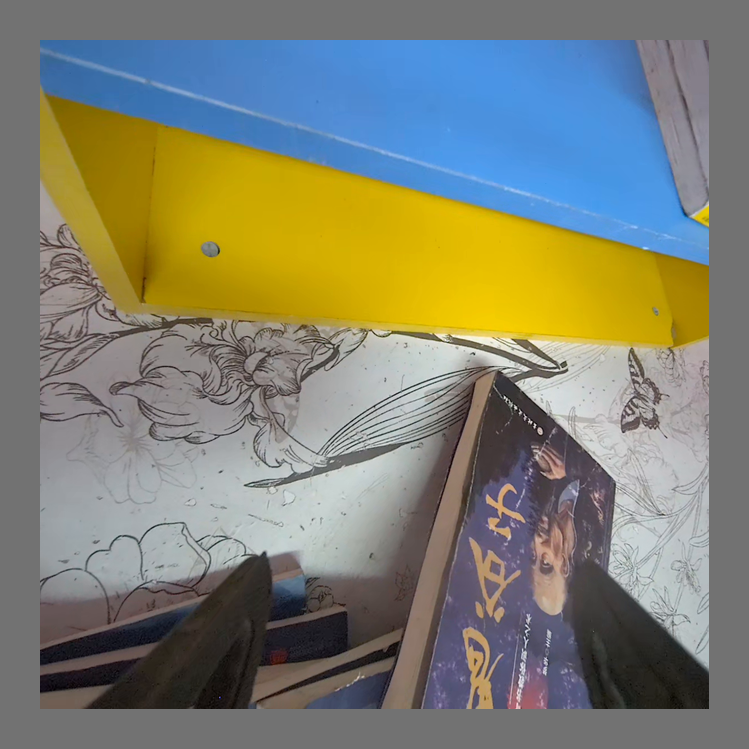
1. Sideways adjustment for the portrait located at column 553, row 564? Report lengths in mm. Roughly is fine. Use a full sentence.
Relative to the jaws, the side-to-side position of the portrait located at column 553, row 564 is 90 mm to the right.
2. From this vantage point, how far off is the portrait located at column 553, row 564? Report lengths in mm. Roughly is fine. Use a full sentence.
By my estimate, the portrait located at column 553, row 564 is 246 mm from the camera.
